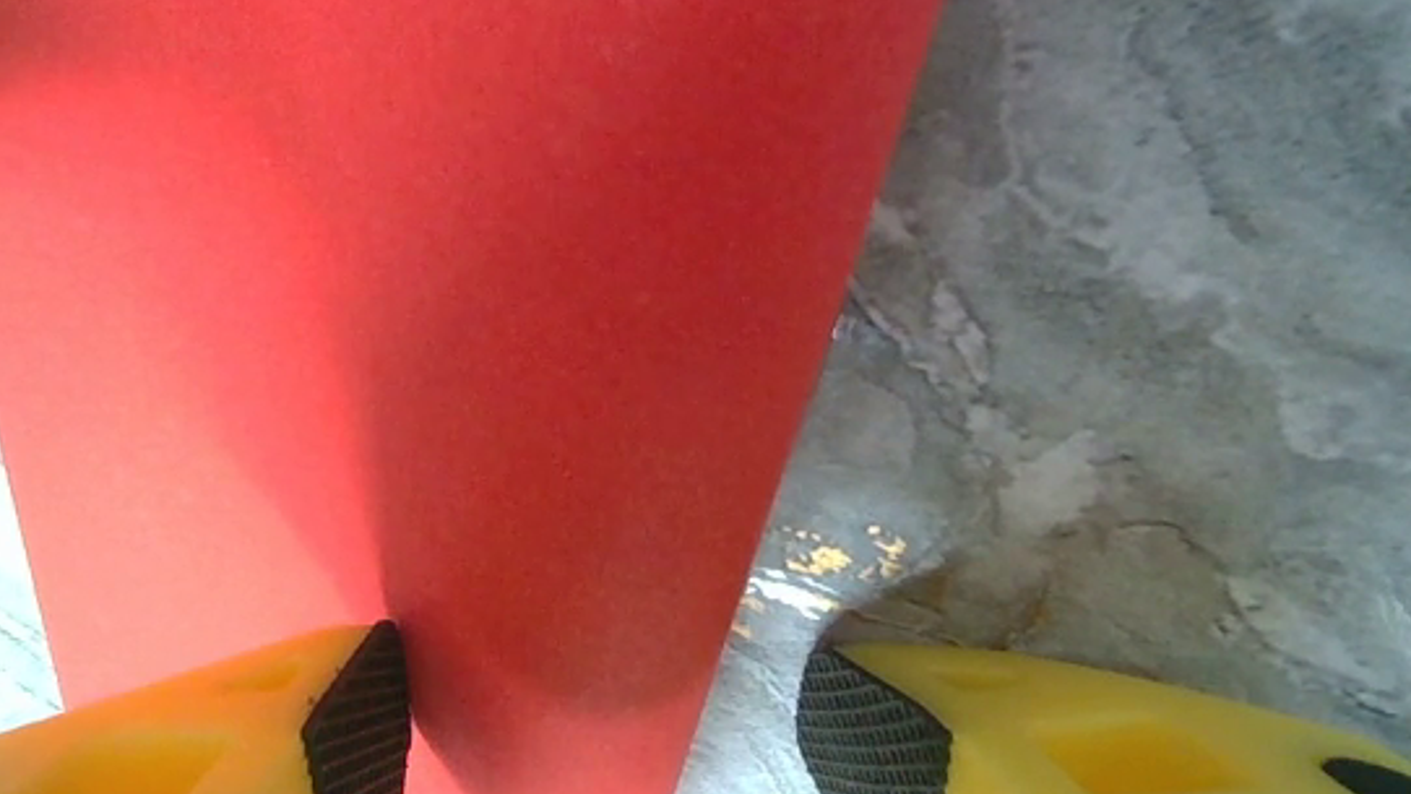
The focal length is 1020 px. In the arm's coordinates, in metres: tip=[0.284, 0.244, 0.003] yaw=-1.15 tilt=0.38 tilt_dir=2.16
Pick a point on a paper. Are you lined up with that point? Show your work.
Paper: pixel (433, 173)
Spot straight below the gripper: (629, 662)
Gap right in the image ≈ -0.014 m
Gap up in the image ≈ 0.047 m
Image right, in the arm's axes = (cos(yaw), sin(yaw)) = (cos(-1.15), sin(-1.15)) = (0.408, -0.913)
Image up, in the arm's axes = (-sin(yaw), cos(yaw)) = (0.913, 0.408)
Move = gap right × image right + gap up × image up = -0.014 × (0.408, -0.913) + 0.047 × (0.913, 0.408) = (0.037, 0.032) m
Target = tip + move = (0.284, 0.244) + (0.037, 0.032) = (0.321, 0.276) m
Distance to move = √(0.037² + 0.032²) = 0.049 m
Lined up (within 0.02 m)? 0.049 ≥ 0.02, so no
